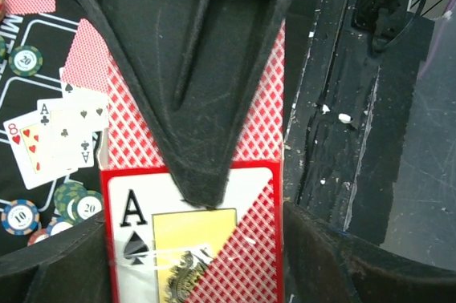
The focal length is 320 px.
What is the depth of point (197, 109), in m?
0.11
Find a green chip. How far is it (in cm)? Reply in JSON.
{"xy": [26, 59], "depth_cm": 38.3}
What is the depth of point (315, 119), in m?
0.41
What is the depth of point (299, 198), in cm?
40.1
